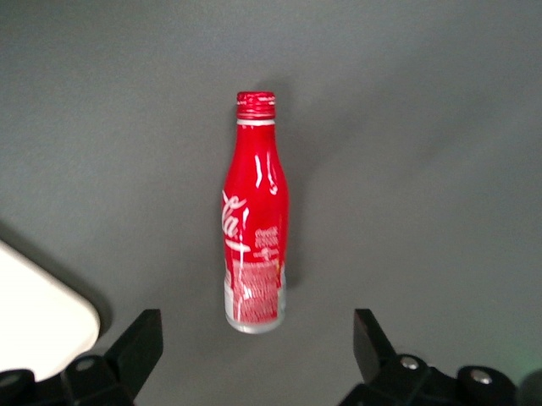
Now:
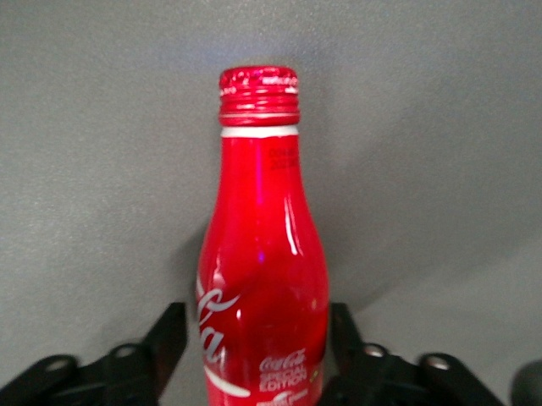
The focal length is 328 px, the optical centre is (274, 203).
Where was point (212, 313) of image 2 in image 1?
[232, 209]
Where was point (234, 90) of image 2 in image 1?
[245, 102]
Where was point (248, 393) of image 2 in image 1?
[249, 248]
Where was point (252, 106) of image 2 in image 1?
[253, 110]
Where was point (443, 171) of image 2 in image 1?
[353, 144]
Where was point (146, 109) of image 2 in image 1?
[192, 106]
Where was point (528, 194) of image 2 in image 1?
[401, 158]
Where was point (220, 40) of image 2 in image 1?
[233, 70]
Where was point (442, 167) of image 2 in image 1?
[353, 142]
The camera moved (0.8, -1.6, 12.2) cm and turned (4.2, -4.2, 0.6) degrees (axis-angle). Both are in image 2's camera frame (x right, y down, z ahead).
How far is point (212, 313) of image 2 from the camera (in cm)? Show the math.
Match in image 1: (232, 209)
Lens distortion: small
With the camera's turn undone = (232, 209) rotated by (-4.2, 4.2, -0.6) degrees = (256, 233)
Parallax in y = 233 − 313 = -80 px
Pixels from centre = 233 − 203 = 30 px
Depth = (focal length × move down − pixels from centre × move ahead) / parallax = (328 × (-1.6) − 30 × 12.2) / (-80) = (-524.8 − 366) / (-80) = -890.8 / (-80) = 11.1 cm
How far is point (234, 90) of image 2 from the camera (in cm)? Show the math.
Match in image 1: (245, 102)
Lens distortion: small
With the camera's turn undone = (245, 102) rotated by (-4.2, 4.2, -0.6) degrees = (269, 128)
Parallax in y = 128 − 90 = 38 px
Pixels from centre = 128 − 203 = -75 px
Depth = (focal length × move down − pixels from centre × move ahead) / parallax = (328 × (-1.6) − (-75) × 12.2) / 38 = (-524.8 − (-915)) / 38 = 390.2 / 38 = 10.3 cm
